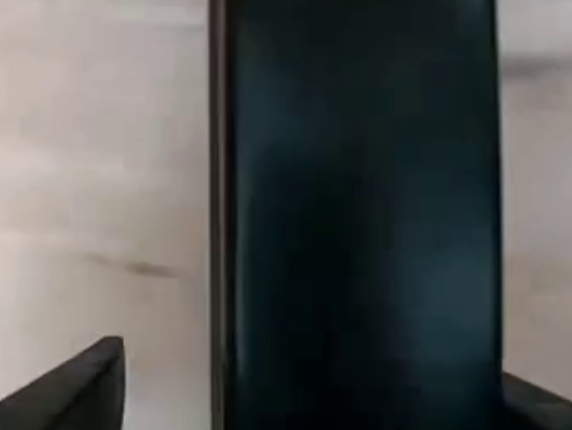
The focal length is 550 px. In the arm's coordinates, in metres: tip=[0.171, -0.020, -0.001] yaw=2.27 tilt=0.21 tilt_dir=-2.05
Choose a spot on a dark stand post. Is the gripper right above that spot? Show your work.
Dark stand post: at (357, 242)
Where the gripper would land: (259, 352)
Offset right in the image ≈ 0.011 m
Offset up in the image ≈ 0.027 m
Image right, in the arm's axes = (cos(yaw), sin(yaw)) = (cos(2.27), sin(2.27)) = (-0.644, 0.765)
Image up, in the arm's axes = (-sin(yaw), cos(yaw)) = (-0.765, -0.644)
Move = offset right · image right + offset up · image up = 0.011 · (-0.644, 0.765) + 0.027 · (-0.765, -0.644) = (-0.028, -0.009) m
New position = tip + move = (0.171, -0.020) + (-0.028, -0.009) = (0.143, -0.029) m
Length of the move = √((-0.028)² + (-0.009)²) = 0.029 m
Lined up (within 0.02 m)? 0.029 ≥ 0.02, so no
